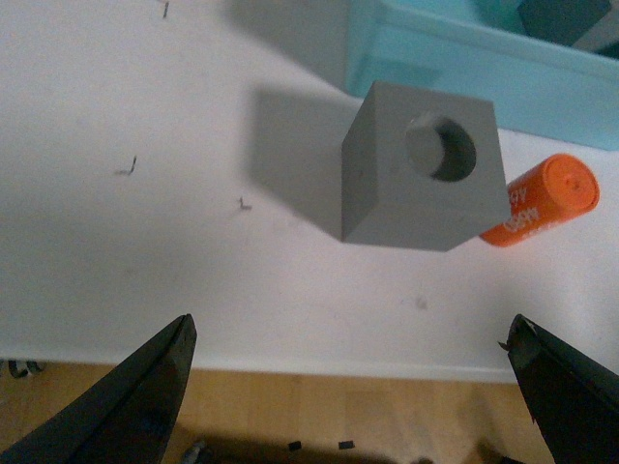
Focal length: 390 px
Input: I need to line up with the cylinder. How far sideways? A rough figure will do.
Output: 15 cm to the right
Input: distance from fingertips to the recessed cube? A rough figure will do.
Output: 18 cm
Input: How far ahead along the tool axis is the cylinder from the TCP? A rough figure will do.
Output: 16 cm
